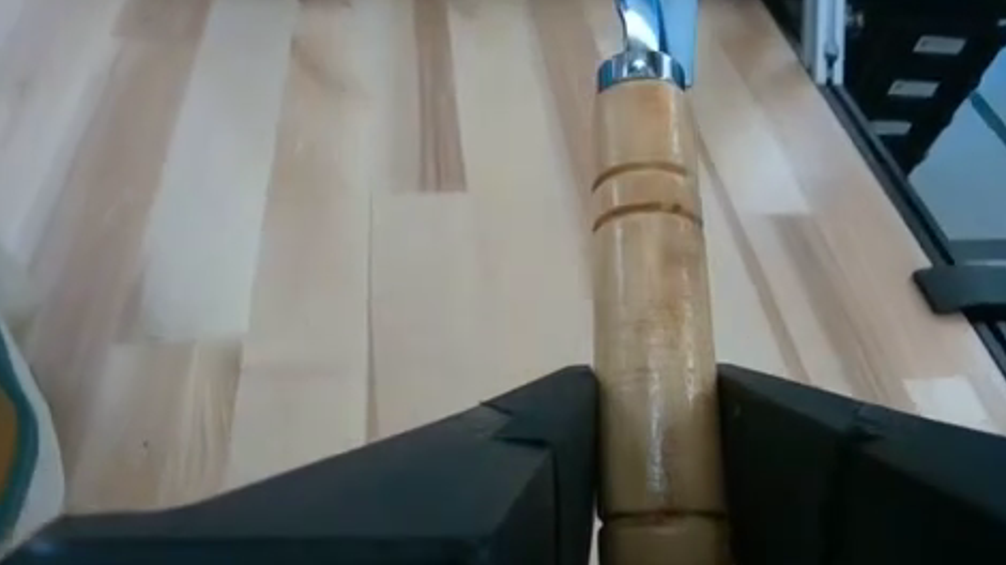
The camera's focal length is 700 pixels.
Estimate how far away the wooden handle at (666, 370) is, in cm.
9.1
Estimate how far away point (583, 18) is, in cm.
44.5
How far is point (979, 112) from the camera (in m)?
2.170
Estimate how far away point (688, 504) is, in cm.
8.5
